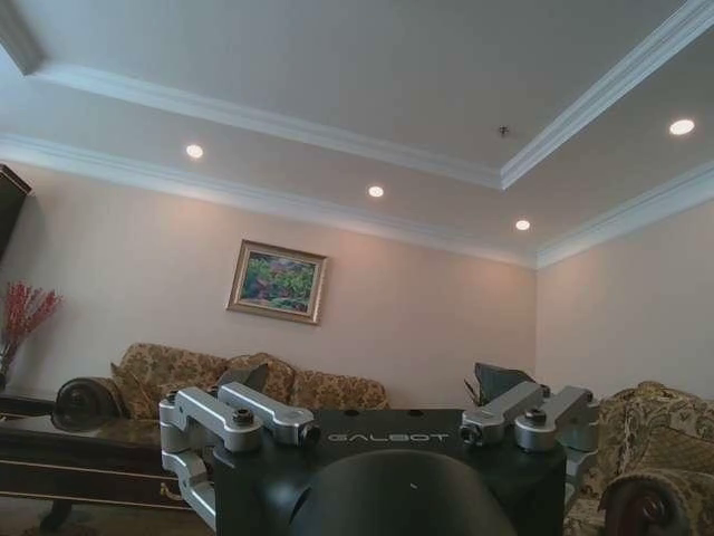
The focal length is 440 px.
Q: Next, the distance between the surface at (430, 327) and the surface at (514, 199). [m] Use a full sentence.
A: The straight-line distance between the surface at (430, 327) and the surface at (514, 199) is 1.37 meters.
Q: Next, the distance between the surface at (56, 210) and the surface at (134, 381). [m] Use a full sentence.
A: The straight-line distance between the surface at (56, 210) and the surface at (134, 381) is 1.80 meters.
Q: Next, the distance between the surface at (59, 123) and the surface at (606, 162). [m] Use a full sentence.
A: The straight-line distance between the surface at (59, 123) and the surface at (606, 162) is 4.07 meters.
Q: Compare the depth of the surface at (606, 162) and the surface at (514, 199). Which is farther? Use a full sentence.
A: Between the surface at (606, 162) and the surface at (514, 199), the greater distance from the camera belongs to the surface at (514, 199).
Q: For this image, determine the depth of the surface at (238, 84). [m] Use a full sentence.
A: As far as I can tell, the surface at (238, 84) is 2.86 meters from the camera.
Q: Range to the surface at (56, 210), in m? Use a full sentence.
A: The z-distance from the camera to the surface at (56, 210) is 3.62 meters.
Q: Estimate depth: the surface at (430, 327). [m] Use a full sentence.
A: The camera sees the surface at (430, 327) at a depth of 4.08 meters.
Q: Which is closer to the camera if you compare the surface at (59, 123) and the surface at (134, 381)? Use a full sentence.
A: The surface at (59, 123) and the surface at (134, 381) differ in depth, and the closer of them is the surface at (134, 381).
